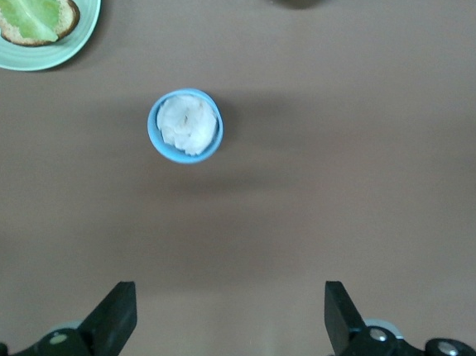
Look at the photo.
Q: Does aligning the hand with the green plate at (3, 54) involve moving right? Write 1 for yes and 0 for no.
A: 0
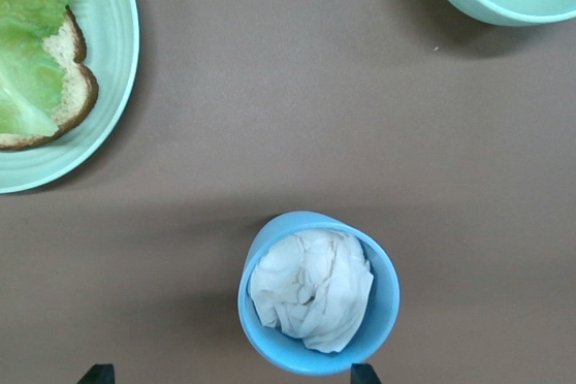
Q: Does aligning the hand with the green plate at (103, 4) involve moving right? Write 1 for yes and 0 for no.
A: 0
